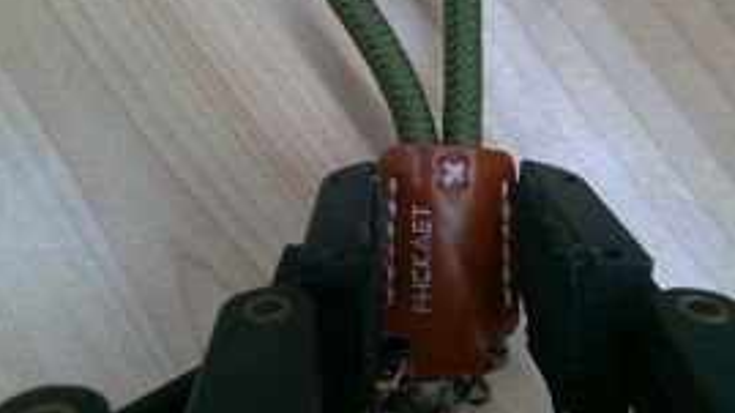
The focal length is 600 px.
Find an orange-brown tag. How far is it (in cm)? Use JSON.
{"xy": [449, 291], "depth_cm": 9.5}
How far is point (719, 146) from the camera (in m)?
0.132
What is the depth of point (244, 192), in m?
0.134
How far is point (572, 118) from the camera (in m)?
0.133
